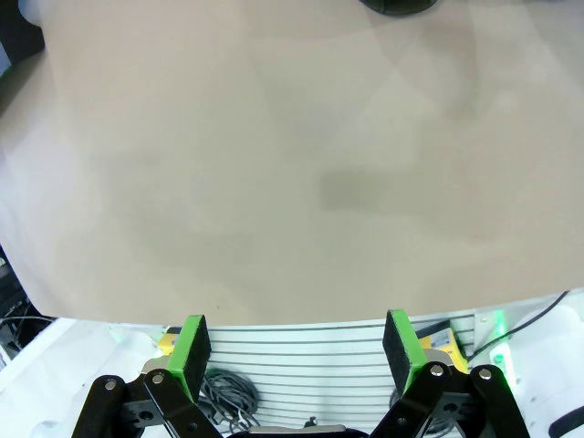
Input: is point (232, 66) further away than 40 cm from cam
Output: No.
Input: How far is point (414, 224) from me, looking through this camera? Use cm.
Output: 26.3 cm.
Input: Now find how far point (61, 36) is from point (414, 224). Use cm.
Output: 44.6 cm.
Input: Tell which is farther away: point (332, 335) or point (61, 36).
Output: Point (332, 335).
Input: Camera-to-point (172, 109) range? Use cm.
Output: 28.4 cm.
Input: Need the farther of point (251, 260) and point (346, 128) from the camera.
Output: Point (251, 260).
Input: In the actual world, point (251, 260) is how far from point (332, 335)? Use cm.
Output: 27.0 cm.
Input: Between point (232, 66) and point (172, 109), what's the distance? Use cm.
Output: 7.4 cm.
